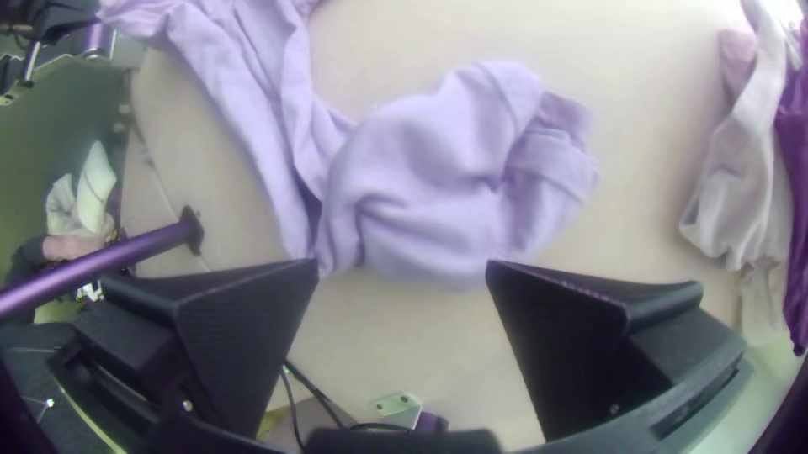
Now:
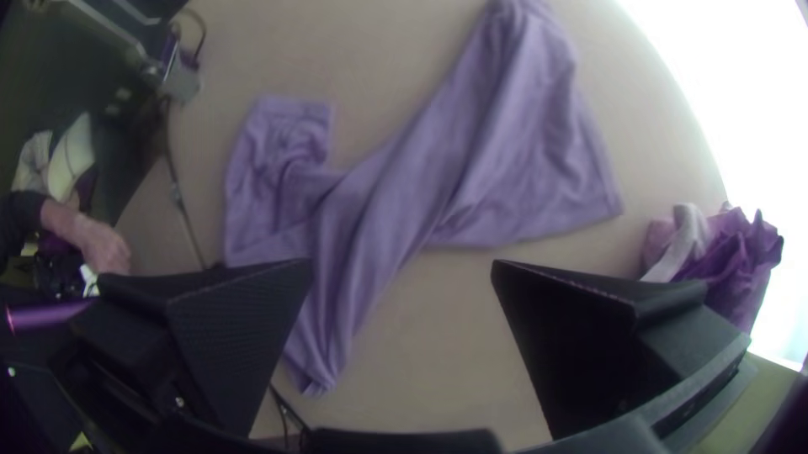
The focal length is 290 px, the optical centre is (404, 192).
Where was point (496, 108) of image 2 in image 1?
out of view
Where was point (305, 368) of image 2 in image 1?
hidden
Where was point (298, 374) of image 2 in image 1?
hidden
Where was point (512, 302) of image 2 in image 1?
on the gripper
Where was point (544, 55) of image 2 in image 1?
out of view
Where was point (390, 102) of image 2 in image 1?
out of view
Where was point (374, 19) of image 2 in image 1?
out of view
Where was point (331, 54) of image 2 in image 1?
out of view
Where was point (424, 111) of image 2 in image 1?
out of view
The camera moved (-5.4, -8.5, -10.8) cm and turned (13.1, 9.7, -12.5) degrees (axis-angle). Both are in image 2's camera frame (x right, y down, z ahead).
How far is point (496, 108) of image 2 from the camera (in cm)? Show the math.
In image 1: out of view, so can't triangulate
Depth by eye ≈ 30.3 cm
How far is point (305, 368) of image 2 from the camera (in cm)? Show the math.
In image 1: hidden, so can't triangulate
Depth by eye ≈ 27.8 cm
